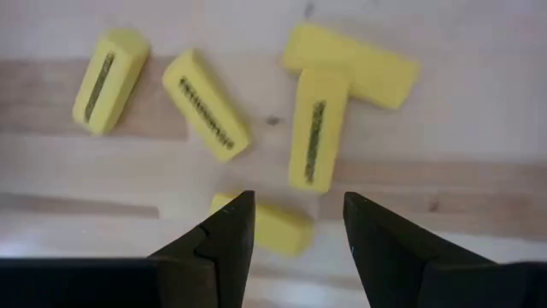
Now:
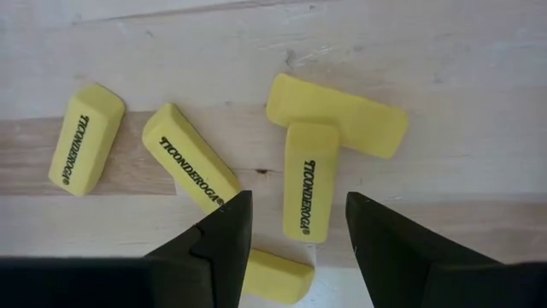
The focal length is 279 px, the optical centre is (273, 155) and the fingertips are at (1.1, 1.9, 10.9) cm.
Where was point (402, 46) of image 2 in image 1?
[415, 1]
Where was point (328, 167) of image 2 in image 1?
[335, 117]
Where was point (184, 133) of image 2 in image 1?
[202, 77]
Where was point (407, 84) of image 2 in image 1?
[417, 38]
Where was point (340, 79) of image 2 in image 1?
[355, 32]
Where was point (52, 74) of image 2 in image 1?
[84, 16]
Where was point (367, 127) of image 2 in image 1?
[376, 76]
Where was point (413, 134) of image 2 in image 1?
[420, 89]
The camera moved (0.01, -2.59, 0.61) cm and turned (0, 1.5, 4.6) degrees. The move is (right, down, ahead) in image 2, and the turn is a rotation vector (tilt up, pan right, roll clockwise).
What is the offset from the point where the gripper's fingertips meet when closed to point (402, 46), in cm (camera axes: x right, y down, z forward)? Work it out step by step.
Match in image 1: (415, 1)
Lens distortion: small
Corrected for the turn = (415, 1) rotated by (0, -1.5, -4.6) degrees = (393, -8)
Disparity in y = -8 − 46 = -54 px
Pixels from centre = -8 − 155 = -163 px
Depth = (focal length × move down − pixels from centre × move ahead) ÷ disparity = (279 × (-2.59) − (-163) × 0.61) ÷ (-54) = (-722.61 − (-99.43)) ÷ (-54) = -623.18 ÷ (-54) = 11.5 cm
Right of the camera = (x − centre x) × depth ÷ focal length = (402 − 273) × 11.5 ÷ 279 = 5.3 cm
Down from the camera = (y − centre y) × depth ÷ focal length = (46 − 155) × 11.5 ÷ 279 = -4.5 cm
Offset = (right, down, depth) − fingertips = (5.3, -4.5, 11.5) − (1.1, 1.9, 10.9) = (4.2, -6.4, 0.6) cm
Between the fingers? no
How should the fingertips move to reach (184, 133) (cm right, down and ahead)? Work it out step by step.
Match in image 1: (202, 77)
Lens distortion: small
Corrected for the turn = (202, 77) rotated by (0, -1.5, -4.6) degrees = (188, 83)
Disparity in y = 83 − 133 = -50 px
Pixels from centre = 83 − 155 = -72 px
Depth = (focal length × move down − pixels from centre × move ahead) ÷ disparity = (279 × (-2.59) − (-72) × 0.61) ÷ (-50) = (-722.61 − (-43.92)) ÷ (-50) = -678.69 ÷ (-50) = 13.6 cm
Right of the camera = (x − centre x) × depth ÷ focal length = (184 − 273) × 13.6 ÷ 279 = -4.3 cm
Down from the camera = (y − centre y) × depth ÷ focal length = (133 − 155) × 13.6 ÷ 279 = -1.1 cm
Offset = (right, down, depth) − fingertips = (-4.3, -1.1, 13.6) − (1.1, 1.9, 10.9) = (-5.4, -3.0, 2.7) cm
Between the fingers? no
